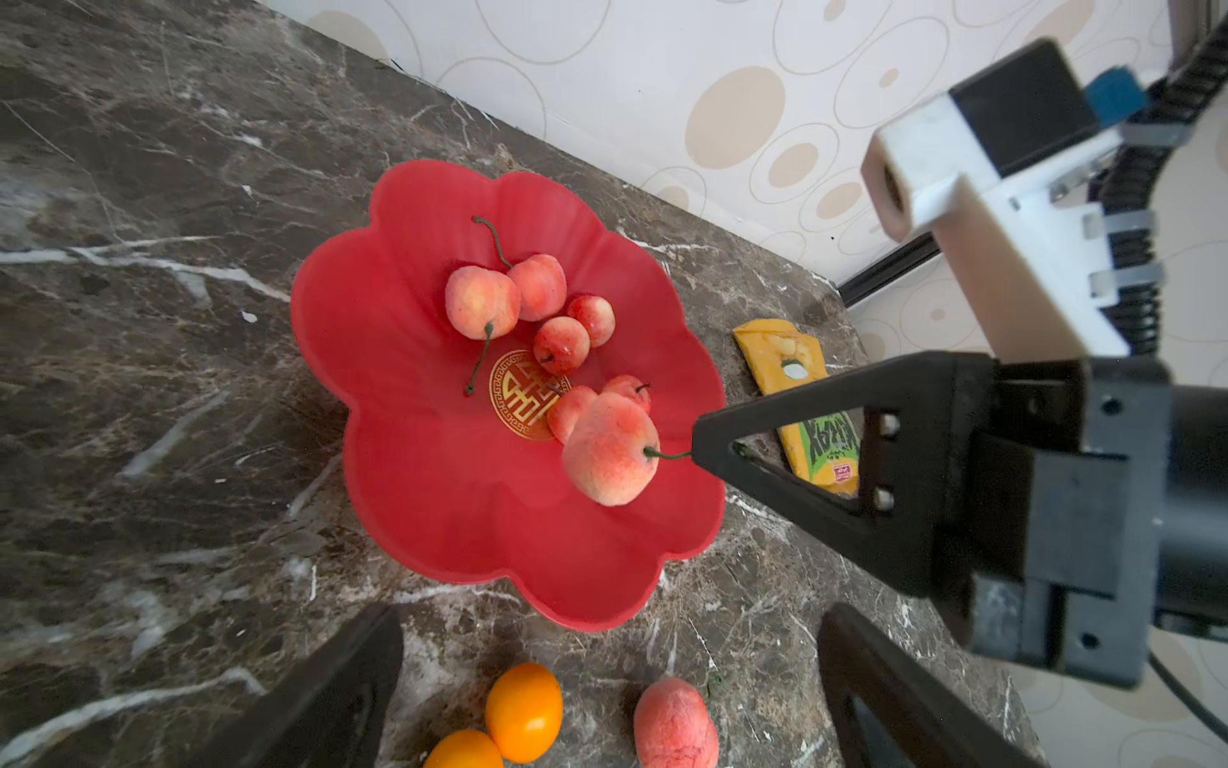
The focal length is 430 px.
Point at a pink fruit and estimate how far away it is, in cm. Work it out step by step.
Pixel: (675, 731)
Edges: (634, 722), (712, 722)
Apparent size = 712 - 634 = 78 px
Physical size ≈ 3.9 cm
Distance from the camera = focal length * physical size / apparent size = 430 * 3.9 / 78 = 21.5 cm
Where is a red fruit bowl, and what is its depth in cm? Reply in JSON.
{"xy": [471, 505], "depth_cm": 21.5}
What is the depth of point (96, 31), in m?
0.21
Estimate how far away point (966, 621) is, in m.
0.10
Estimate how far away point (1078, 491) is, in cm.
9.0
